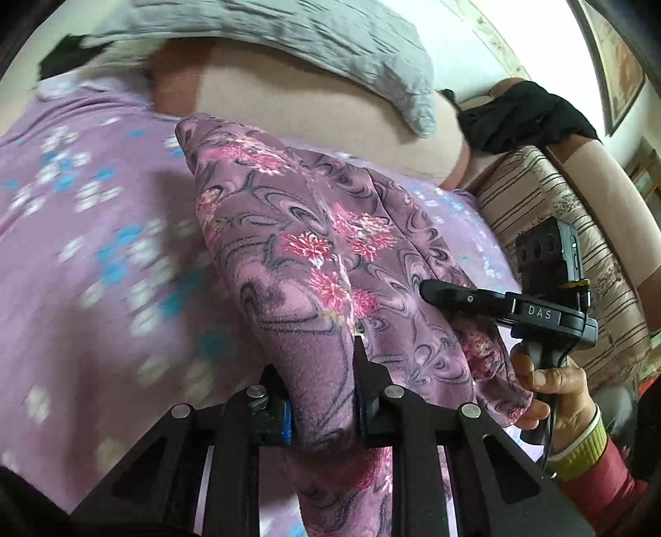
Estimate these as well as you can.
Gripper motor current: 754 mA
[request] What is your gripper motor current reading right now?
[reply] 754 mA
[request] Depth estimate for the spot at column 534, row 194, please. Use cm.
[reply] about 52.2 centimetres
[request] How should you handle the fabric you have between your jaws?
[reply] Grip firmly, lift without snagging
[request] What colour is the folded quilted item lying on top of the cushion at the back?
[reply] It is pale grey.
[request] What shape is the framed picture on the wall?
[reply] It looks rectangular.
